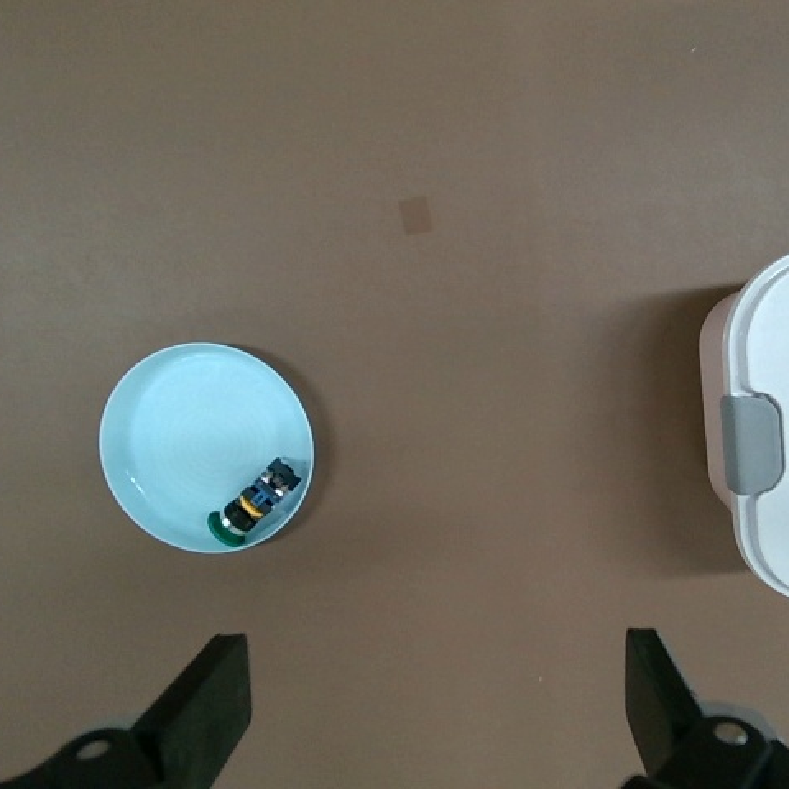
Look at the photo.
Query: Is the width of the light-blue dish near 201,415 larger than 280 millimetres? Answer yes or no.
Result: no
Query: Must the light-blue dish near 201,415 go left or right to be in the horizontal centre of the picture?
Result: right
